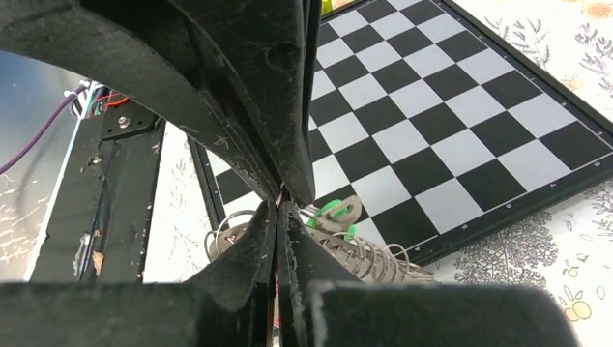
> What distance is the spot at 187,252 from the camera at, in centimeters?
I'd estimate 37.1 cm.
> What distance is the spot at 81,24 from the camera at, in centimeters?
I'd estimate 6.8 cm.
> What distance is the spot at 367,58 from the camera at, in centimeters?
I'd estimate 43.0 cm.
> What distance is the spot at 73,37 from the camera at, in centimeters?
I'd estimate 7.2 cm.
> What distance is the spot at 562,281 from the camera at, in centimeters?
I'd estimate 29.3 cm.
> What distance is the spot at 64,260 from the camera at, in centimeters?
I'd estimate 39.4 cm.
